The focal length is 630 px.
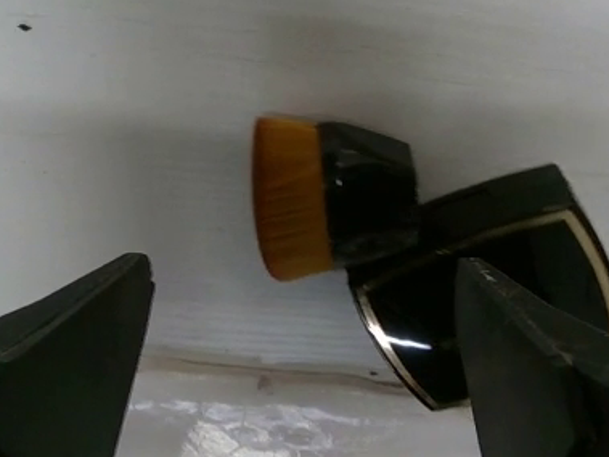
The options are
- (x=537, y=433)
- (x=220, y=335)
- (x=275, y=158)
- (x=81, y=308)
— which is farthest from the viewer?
(x=220, y=335)

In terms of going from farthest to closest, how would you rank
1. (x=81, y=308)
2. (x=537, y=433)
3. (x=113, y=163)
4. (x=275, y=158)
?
(x=113, y=163) → (x=275, y=158) → (x=81, y=308) → (x=537, y=433)

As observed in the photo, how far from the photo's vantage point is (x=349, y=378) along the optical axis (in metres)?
0.215

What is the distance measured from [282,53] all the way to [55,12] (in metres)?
0.052

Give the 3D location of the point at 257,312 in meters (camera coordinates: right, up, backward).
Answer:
(-0.014, -0.026, -0.198)

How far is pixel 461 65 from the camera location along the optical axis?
14.5 cm

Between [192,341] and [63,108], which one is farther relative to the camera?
[192,341]

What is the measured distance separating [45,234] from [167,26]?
0.245 ft

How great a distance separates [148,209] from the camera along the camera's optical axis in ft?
0.572

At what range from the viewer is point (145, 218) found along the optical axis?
0.578 ft

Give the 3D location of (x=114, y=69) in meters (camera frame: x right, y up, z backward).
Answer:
(-0.045, 0.038, -0.149)

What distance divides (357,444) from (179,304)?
89 millimetres

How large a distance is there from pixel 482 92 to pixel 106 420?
0.110m

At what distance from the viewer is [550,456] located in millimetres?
85

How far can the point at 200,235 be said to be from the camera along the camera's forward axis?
0.180m

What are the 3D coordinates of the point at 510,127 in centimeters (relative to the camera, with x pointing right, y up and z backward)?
(5.1, 2.5, -15.5)

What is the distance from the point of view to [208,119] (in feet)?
0.514

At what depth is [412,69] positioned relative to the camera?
0.481ft

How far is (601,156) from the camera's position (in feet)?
0.522

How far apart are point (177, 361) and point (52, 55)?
4.29 inches

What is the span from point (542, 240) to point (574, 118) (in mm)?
31

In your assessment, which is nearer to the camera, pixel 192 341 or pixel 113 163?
pixel 113 163

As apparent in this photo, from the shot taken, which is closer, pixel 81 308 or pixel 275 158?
pixel 81 308
